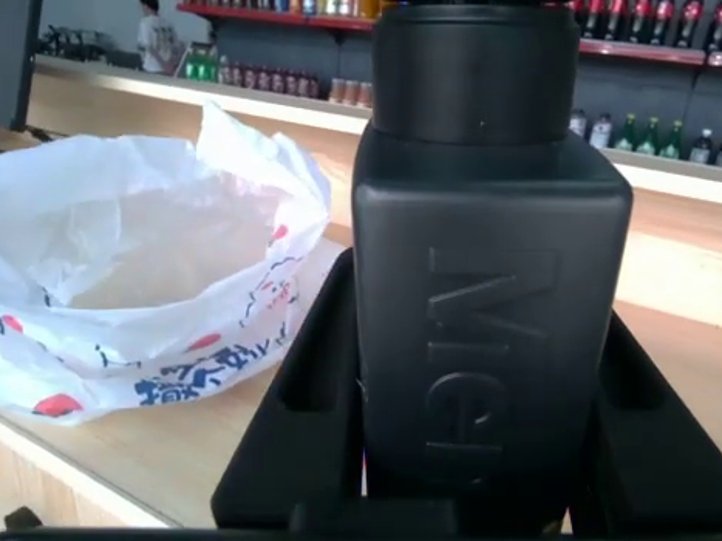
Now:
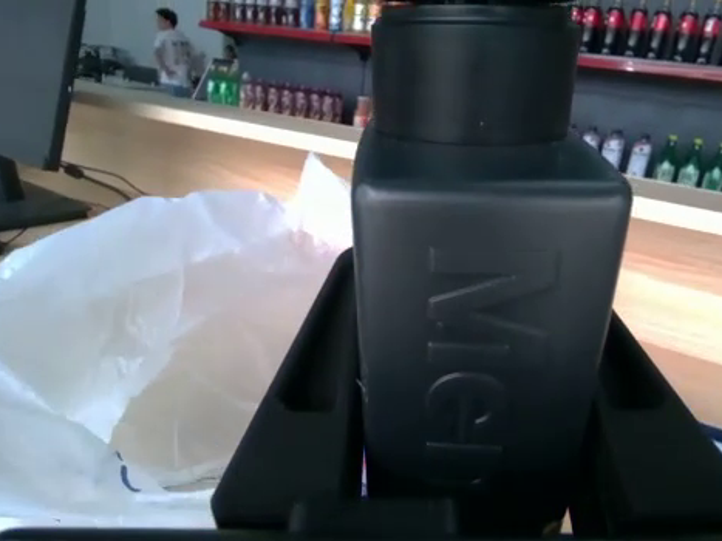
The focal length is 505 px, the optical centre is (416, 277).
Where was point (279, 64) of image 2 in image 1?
[255, 47]
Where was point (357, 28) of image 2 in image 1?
[330, 11]
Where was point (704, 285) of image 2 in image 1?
hidden
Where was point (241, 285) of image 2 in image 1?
[171, 216]
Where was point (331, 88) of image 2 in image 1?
[307, 71]
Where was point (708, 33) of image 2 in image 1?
[661, 15]
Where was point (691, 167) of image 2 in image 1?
[647, 145]
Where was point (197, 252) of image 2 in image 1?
[129, 186]
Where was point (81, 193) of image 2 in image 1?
hidden
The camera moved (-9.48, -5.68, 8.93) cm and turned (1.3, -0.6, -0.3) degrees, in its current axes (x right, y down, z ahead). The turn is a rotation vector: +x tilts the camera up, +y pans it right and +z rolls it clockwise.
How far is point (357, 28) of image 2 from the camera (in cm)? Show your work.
Same point in image 1: (330, 11)
Lens distortion: small
Without the rotation = (330, 11) rotated by (-1.3, 0.6, 0.3) degrees = (338, 25)
Disparity in x = 338 - 357 = -19 px
Pixels from centre = 338 - 416 = -78 px
Depth = (focal length × move right - pixels from centre × move ahead) / disparity = (505 × (-9.48) - (-78) × 8.93) / (-19) = (-4787.4 - (-696.54)) / (-19) = -4090.86 / (-19) = 215.3 cm
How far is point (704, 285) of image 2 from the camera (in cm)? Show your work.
Same point in image 1: hidden, so can't triangulate
Depth by eye ≈ 51.3 cm
